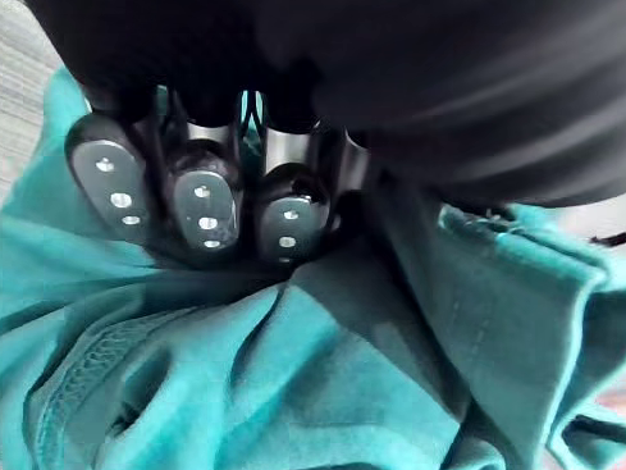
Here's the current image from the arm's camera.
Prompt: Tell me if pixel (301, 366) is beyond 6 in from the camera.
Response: No

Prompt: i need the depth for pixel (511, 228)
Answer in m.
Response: Roughly 0.074 m

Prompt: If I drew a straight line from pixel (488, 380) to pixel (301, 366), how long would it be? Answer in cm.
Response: Roughly 3.6 cm

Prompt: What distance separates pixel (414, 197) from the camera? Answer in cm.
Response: Roughly 8.3 cm

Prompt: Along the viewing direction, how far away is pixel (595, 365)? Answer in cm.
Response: Roughly 6.6 cm

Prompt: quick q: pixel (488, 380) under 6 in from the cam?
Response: Yes

